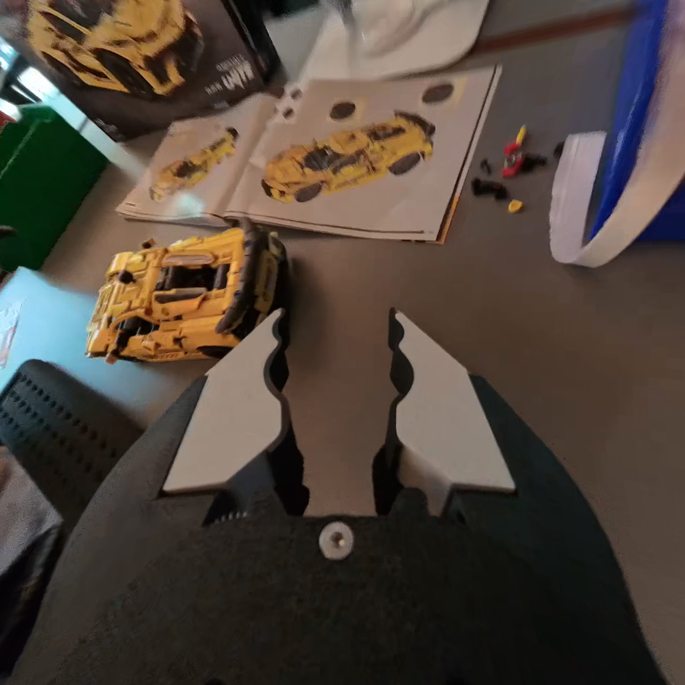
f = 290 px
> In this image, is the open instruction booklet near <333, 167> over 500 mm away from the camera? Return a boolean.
false
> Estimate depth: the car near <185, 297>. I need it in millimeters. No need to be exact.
about 250 mm
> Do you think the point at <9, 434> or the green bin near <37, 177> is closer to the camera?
the point at <9, 434>
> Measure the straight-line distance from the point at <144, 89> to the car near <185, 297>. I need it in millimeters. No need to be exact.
about 466 mm
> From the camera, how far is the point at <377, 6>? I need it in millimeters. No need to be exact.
about 365 mm
